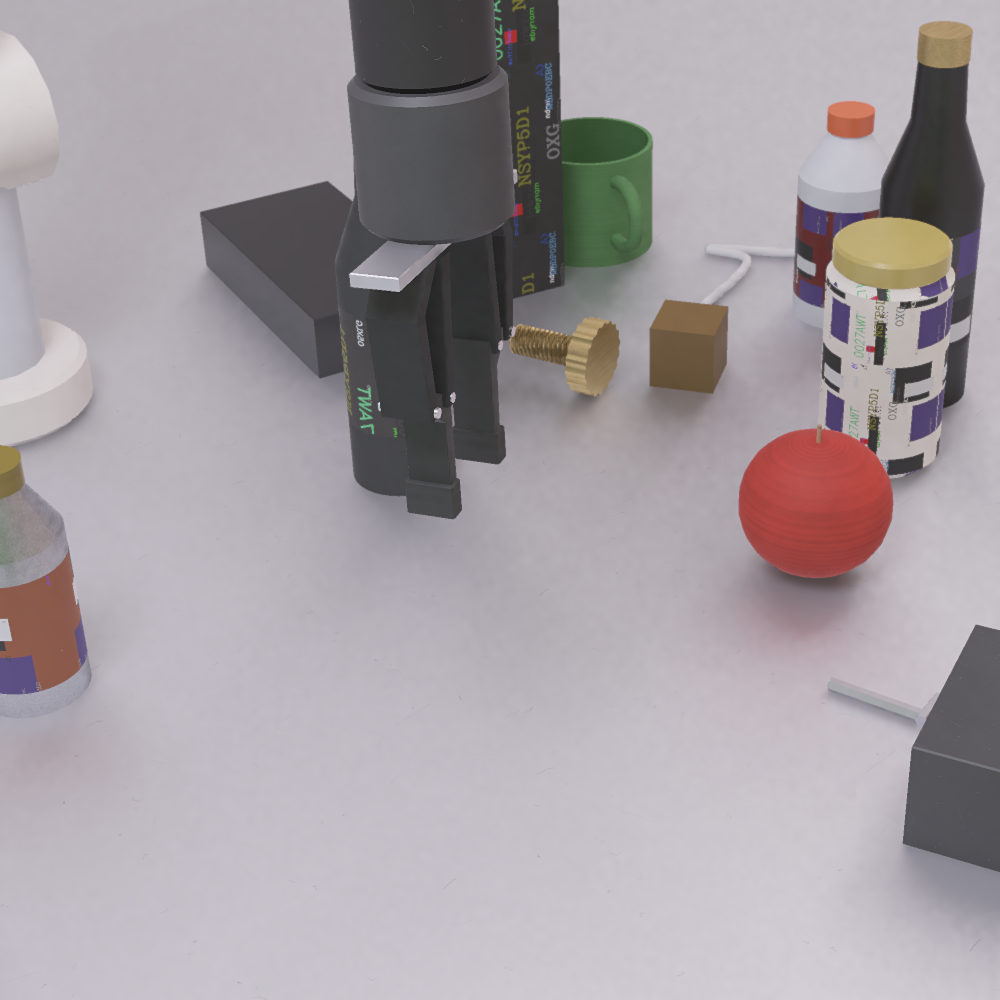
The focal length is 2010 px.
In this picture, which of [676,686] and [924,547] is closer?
[676,686]

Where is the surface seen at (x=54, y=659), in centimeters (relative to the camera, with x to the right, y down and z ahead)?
(-22.1, 7.9, 99.6)

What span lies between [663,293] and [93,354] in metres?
0.388

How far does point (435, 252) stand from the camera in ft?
2.651

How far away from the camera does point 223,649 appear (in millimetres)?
1050

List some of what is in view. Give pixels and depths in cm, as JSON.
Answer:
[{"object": "mug", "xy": [606, 191], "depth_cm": 138.9}, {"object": "block", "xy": [688, 346], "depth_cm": 124.7}]

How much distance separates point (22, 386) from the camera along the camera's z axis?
122.8 cm

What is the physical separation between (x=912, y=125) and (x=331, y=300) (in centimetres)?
38.2

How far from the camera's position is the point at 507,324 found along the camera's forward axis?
2.923 feet

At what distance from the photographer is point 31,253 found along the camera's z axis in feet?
4.833

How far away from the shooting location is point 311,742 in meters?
0.982

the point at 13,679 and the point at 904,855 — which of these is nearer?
the point at 904,855

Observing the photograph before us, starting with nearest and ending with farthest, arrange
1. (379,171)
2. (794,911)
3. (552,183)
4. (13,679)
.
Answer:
(379,171) < (794,911) < (13,679) < (552,183)

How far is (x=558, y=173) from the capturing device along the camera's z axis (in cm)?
134.9

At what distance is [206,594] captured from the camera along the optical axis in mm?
1093

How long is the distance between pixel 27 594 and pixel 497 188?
329mm

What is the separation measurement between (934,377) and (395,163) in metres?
0.453

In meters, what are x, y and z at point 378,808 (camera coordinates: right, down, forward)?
(-0.057, 0.144, 0.939)
